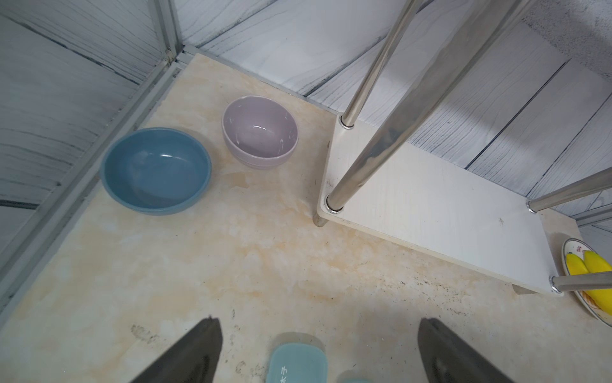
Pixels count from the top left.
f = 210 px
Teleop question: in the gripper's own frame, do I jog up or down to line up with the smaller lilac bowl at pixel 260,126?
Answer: up
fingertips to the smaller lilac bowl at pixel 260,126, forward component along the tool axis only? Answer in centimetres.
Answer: 31.5cm
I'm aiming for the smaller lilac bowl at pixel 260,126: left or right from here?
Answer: left
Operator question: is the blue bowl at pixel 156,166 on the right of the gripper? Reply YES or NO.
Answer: NO
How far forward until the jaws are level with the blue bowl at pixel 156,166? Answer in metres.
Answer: 0.226m
